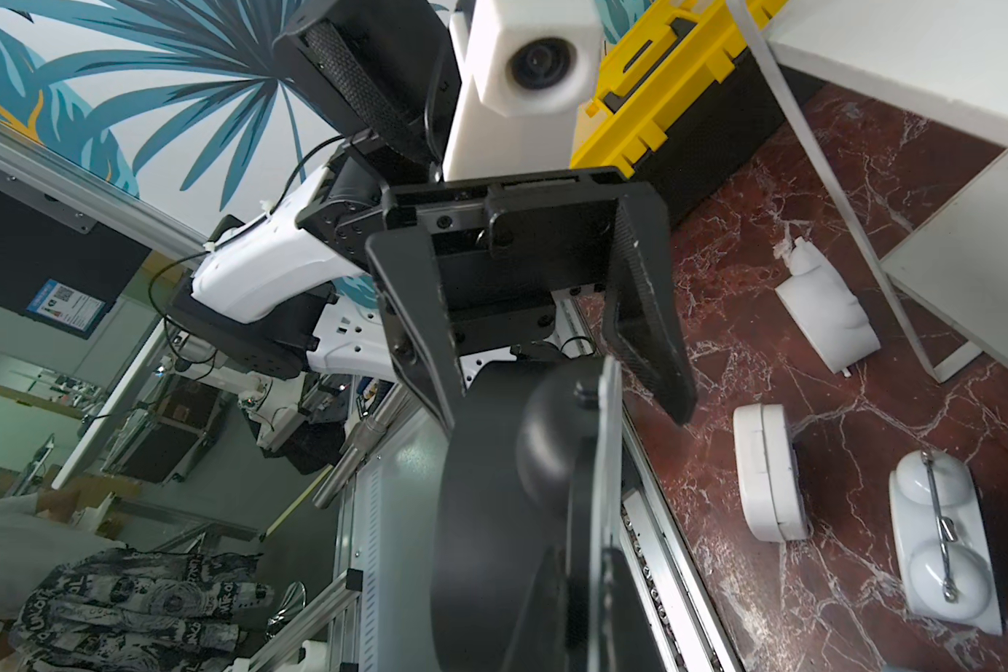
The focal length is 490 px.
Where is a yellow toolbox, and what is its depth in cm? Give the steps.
Position in the image: (679, 116)
Edge pixels: (634, 26), (763, 141)
Span in pixels = √((763 - 634)² + (141 - 26)²) = 173 px
Real span ≈ 21.8 cm
Depth = focal length × real span / span in pixels = 490 × 21.8 / 173 = 61.7 cm
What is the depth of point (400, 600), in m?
0.69
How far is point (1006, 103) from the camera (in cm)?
12.1
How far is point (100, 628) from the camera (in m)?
1.80
